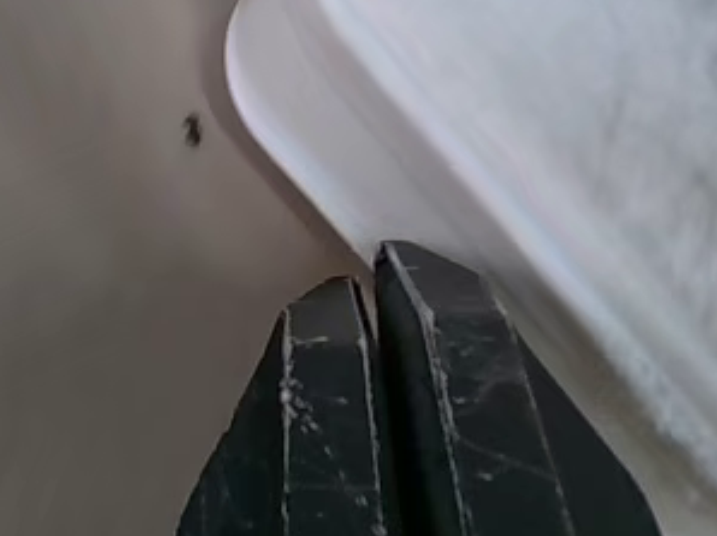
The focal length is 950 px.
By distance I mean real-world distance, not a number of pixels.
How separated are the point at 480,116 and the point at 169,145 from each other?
3.6cm

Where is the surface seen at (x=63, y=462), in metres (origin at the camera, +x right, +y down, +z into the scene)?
(-0.028, 0.019, 0.089)

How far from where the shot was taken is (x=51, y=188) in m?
0.099

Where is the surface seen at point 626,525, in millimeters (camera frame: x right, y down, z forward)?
(18, 17, 64)

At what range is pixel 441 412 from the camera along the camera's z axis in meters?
0.068

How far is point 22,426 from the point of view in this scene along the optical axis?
90mm

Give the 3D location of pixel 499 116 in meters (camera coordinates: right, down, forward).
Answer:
(0.014, -0.015, 0.095)

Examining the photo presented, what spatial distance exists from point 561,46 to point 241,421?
56 millimetres

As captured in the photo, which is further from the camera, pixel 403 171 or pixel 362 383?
pixel 403 171

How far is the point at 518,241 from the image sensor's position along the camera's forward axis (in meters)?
0.093

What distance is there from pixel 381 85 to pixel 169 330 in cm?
3.4

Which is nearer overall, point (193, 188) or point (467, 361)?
point (467, 361)

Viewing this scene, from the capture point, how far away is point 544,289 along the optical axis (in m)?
0.094

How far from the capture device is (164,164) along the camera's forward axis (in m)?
0.106

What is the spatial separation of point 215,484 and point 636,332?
0.046m

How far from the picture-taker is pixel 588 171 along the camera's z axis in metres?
0.096

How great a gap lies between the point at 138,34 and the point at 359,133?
3.1cm

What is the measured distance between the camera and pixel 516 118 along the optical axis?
0.095m

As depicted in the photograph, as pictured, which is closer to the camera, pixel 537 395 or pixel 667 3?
pixel 537 395

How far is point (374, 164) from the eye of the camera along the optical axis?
9.9 centimetres

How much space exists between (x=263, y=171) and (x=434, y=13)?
2.8cm
